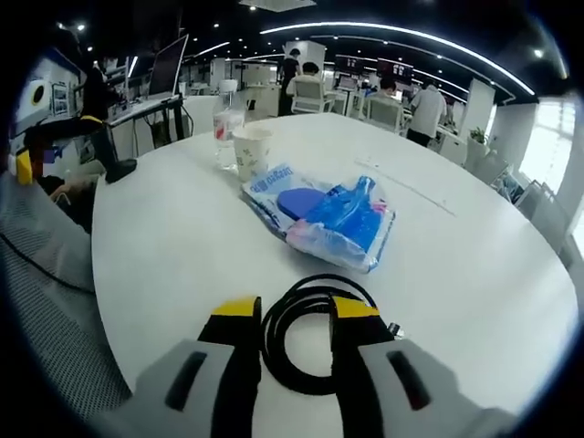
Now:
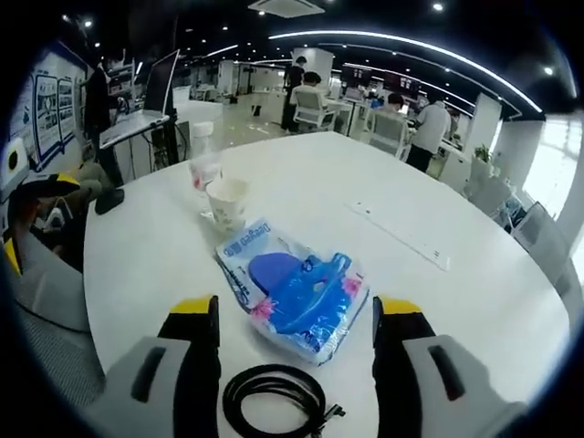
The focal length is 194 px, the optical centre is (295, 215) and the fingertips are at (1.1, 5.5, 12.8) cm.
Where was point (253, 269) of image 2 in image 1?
[281, 201]
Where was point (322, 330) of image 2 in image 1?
[360, 242]
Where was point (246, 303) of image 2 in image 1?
[278, 228]
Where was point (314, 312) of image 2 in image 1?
[349, 225]
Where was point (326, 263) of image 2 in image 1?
[350, 190]
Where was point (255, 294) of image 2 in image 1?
[285, 221]
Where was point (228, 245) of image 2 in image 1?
[254, 183]
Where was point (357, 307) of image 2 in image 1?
[386, 224]
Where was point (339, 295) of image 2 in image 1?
[368, 213]
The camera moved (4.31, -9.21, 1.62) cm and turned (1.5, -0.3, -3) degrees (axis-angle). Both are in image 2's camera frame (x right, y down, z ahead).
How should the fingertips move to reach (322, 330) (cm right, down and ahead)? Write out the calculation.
Same point in image 1: (360, 242)
Lens distortion: too large to triangulate
Depth by eye ≈ 18.0 cm
Right of the camera ≈ 2.9 cm
Down from the camera ≈ 12.4 cm
Offset = (right, down, depth) - fingertips = (2.9, 12.4, 18.0) - (1.1, 5.5, 12.8) = (1.8, 6.9, 5.2) cm
Between the fingers? no
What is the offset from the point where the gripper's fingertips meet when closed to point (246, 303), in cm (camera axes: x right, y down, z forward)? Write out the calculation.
Same point in image 1: (278, 228)
Lens distortion: too large to triangulate
Depth by eye ≈ 22.8 cm
Right of the camera ≈ -6.4 cm
Down from the camera ≈ 11.5 cm
Offset = (right, down, depth) - fingertips = (-6.4, 11.5, 22.8) - (1.1, 5.5, 12.8) = (-7.5, 6.0, 10.0) cm
Between the fingers? no
